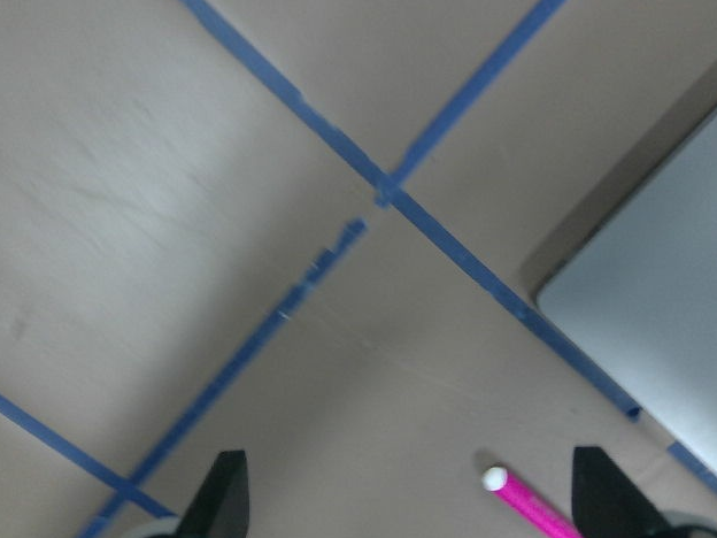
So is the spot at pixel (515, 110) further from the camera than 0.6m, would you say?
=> No
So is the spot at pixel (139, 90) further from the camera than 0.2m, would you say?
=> Yes
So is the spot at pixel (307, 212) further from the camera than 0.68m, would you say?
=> No
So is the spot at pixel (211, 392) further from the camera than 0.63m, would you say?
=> No
